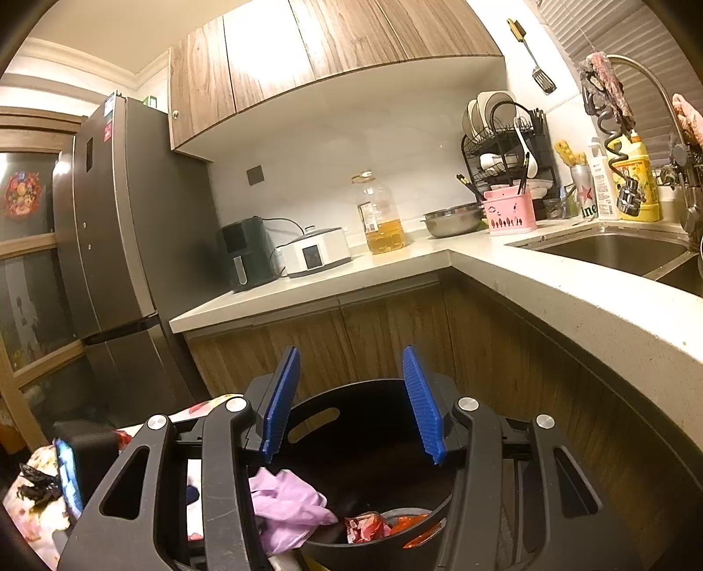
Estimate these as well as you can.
What's the depth of the spot at column 251, row 243 in this frame in centimeters? Return JSON. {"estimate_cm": 111.9}
How far does the spot at column 534, row 210 lie from the point of view of this shot in centimeters? Return JSON. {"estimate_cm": 78.2}
Where along the depth axis is the spot at column 182, row 163, counting from the camera in centimeters? Return JSON. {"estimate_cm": 103.1}
